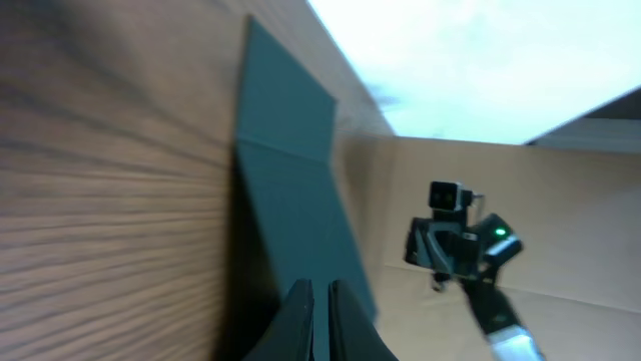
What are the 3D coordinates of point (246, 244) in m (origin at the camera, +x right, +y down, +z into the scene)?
(-0.056, 0.046, 0.238)

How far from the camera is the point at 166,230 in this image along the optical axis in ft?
0.531

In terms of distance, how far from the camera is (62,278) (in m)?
0.117

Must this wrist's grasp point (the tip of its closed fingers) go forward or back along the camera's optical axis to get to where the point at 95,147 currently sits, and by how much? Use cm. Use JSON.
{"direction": "forward", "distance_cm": 2.8}

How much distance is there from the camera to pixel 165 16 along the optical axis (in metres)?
0.146

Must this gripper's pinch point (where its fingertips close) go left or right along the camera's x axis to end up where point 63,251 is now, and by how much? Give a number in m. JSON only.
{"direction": "left", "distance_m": 0.093}

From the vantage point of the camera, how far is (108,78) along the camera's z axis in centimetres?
12.4

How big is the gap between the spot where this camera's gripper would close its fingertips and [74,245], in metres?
0.095

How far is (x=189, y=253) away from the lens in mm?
180

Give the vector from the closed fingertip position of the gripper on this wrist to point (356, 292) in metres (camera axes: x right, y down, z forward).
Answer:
(0.033, 0.074, 0.219)

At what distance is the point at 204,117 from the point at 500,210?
3.163 ft

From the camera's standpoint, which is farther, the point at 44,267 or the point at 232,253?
the point at 232,253

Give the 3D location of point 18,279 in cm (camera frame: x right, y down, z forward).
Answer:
(-9.9, 3.2, 10.4)

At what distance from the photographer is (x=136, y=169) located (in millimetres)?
141

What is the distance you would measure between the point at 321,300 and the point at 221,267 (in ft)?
0.260

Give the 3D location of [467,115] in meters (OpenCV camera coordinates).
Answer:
(0.301, -0.136, 0.676)

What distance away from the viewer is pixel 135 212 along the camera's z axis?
0.470ft

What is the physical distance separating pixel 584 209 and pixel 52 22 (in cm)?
111.6

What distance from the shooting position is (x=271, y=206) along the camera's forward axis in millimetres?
227

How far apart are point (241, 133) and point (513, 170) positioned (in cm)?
93.9

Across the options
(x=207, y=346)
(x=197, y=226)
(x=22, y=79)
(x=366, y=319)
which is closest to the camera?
(x=366, y=319)

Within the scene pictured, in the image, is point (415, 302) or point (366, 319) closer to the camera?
point (366, 319)

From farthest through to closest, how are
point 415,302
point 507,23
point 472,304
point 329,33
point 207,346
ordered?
point 415,302
point 472,304
point 329,33
point 507,23
point 207,346

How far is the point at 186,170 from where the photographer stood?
0.560ft

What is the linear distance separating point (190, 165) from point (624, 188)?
109.6cm

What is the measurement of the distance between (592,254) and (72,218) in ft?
3.673
